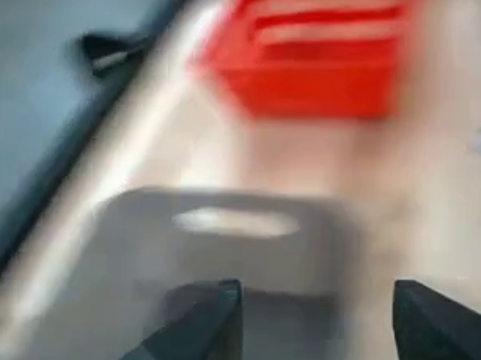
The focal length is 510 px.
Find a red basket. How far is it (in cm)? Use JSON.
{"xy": [305, 49], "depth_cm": 43.3}
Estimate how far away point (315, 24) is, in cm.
42.8
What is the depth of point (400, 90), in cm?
38.5
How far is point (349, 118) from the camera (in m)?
0.38
